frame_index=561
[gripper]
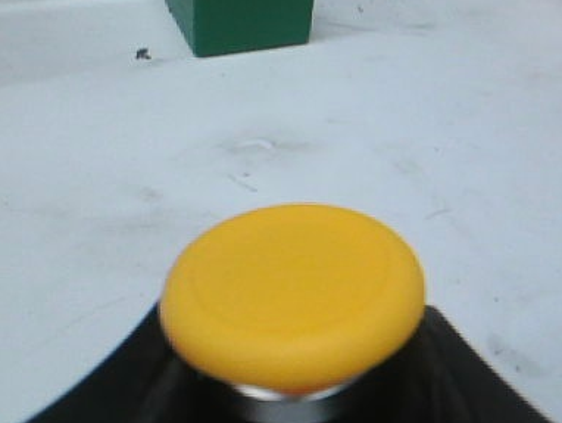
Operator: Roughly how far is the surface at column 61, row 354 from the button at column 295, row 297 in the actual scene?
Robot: I'd say 9.9 centimetres.
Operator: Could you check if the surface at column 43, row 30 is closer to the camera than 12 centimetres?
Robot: No
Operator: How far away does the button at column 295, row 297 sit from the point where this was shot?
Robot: Looks like 10.2 centimetres.
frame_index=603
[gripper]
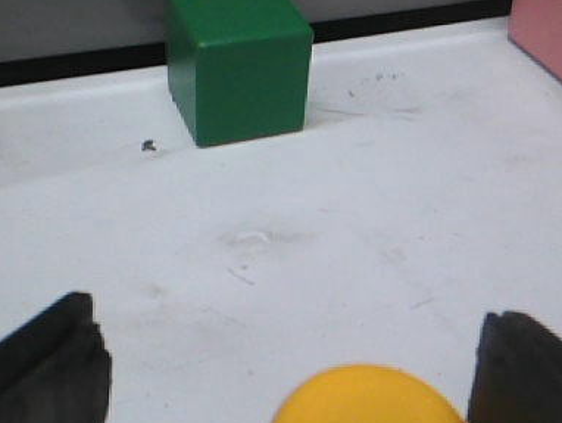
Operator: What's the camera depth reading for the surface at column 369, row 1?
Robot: It's 37.2 centimetres away.
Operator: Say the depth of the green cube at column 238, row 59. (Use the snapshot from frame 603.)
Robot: The depth is 27.9 centimetres.
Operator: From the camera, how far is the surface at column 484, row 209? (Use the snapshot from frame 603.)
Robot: Roughly 28.8 centimetres.
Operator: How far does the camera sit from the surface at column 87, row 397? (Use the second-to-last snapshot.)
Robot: Close to 8.7 centimetres.
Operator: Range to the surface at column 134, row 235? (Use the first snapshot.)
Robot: Estimated at 21.1 centimetres.
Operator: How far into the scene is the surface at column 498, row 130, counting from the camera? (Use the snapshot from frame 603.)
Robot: 32.8 centimetres.
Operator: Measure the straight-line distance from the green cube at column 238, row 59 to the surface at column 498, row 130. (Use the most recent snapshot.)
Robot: ~12.8 centimetres
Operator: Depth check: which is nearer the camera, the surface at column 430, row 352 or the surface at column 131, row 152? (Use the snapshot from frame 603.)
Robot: The surface at column 430, row 352, I think.
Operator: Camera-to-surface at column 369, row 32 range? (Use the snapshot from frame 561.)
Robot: 30.5 centimetres or so.
